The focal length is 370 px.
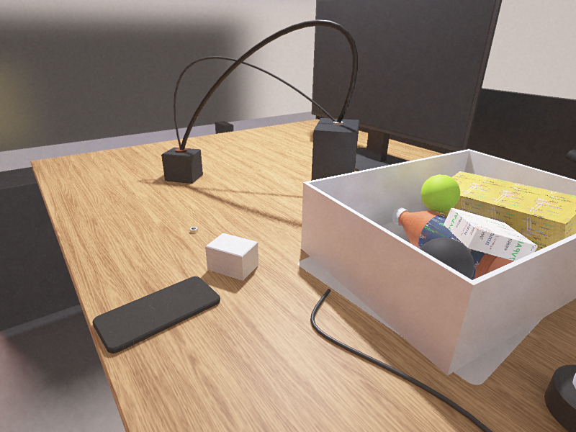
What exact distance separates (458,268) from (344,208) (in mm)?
157

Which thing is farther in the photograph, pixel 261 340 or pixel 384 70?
pixel 384 70

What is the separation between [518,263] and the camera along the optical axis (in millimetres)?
383

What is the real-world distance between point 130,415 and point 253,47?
0.68 m

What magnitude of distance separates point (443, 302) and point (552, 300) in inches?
7.98

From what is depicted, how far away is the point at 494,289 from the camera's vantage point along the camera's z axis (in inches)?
14.83

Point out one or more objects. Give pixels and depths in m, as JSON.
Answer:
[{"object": "phone", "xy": [153, 313], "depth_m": 0.472}, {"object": "box", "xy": [518, 207], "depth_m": 0.575}, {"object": "block", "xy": [232, 256], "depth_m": 0.538}]

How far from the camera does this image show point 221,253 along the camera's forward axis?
54.4cm

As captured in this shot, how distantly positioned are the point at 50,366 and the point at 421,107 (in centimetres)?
155.7

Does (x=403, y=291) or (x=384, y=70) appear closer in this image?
(x=403, y=291)

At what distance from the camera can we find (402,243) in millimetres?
420

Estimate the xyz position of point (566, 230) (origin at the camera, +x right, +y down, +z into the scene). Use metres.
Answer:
(0.390, 0.021, 0.523)

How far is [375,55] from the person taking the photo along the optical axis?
37.21 inches

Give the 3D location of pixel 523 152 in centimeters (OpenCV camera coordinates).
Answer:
(60.9, -16.5, 96.4)

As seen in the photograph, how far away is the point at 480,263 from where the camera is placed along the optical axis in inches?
20.08

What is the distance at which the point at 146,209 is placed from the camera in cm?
76.1

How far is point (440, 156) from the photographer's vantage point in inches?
28.23

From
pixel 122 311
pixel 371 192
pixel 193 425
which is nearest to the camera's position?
pixel 193 425
